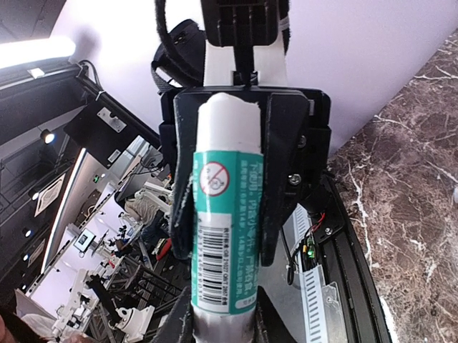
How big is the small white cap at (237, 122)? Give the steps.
Physical size ≈ 1.9 cm
Edges: (198, 122), (260, 123)
Apparent size = sqrt((260 - 198)^2 + (123 - 122)^2) = 62 px
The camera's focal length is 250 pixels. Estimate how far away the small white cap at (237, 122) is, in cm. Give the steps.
Distance = focal length * physical size / apparent size = 250 * 1.9 / 62 = 7.7 cm
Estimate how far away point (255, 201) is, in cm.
7.3
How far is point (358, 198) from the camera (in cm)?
42.7
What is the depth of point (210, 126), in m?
0.073
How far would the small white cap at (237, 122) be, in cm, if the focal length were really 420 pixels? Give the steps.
Distance = focal length * physical size / apparent size = 420 * 1.9 / 62 = 12.9 cm
